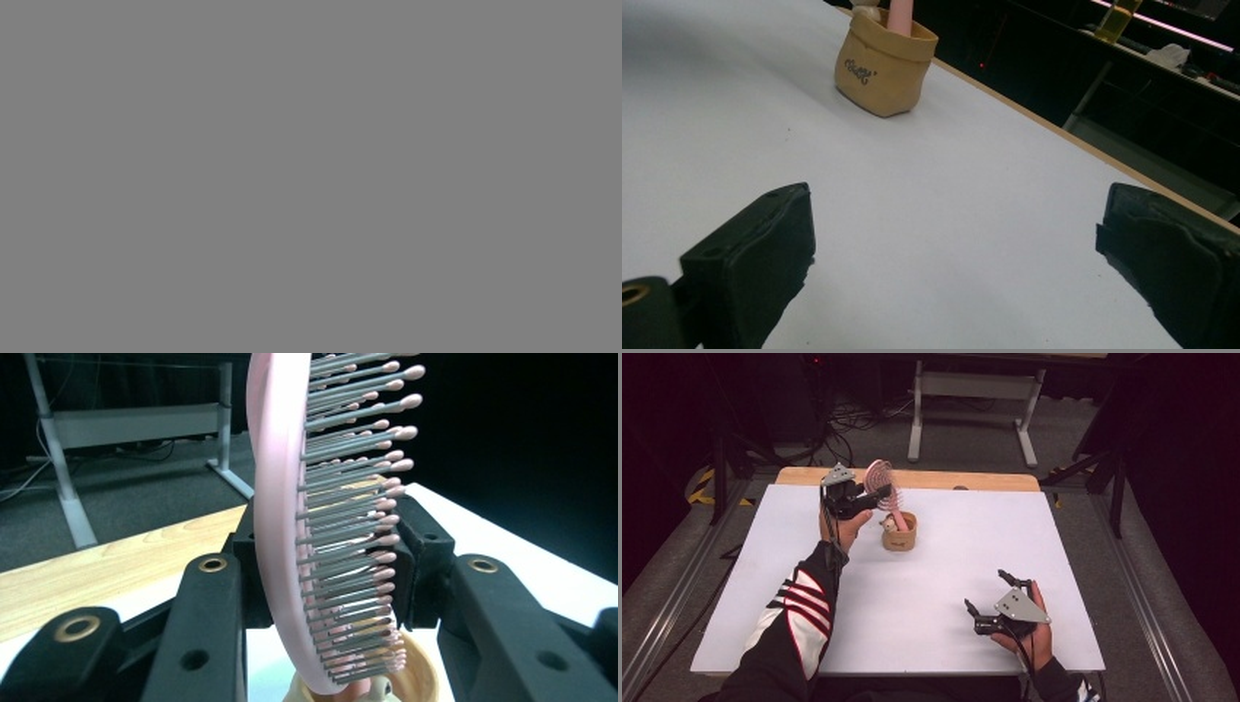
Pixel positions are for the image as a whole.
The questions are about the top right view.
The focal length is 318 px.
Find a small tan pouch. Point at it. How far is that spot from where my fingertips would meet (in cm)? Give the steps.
Where the fingertips would meet: at (955, 193), depth ≈ 11.2 cm
Small tan pouch: at (884, 69), depth ≈ 26.7 cm
Ahead = object depth − fingertip depth = 26.7 − 11.2 = 15.5 cm
Right of the fingertips ≈ -4.7 cm
Down from the fingertips ≈ -9.6 cm
Straight-line distance = √(ahead² + right² + down²) = √(15.5² + (-4.7)² + (-9.6)²) = 18.8 cm
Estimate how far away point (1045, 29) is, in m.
1.05
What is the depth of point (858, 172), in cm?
22.0
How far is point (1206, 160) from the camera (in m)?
1.38
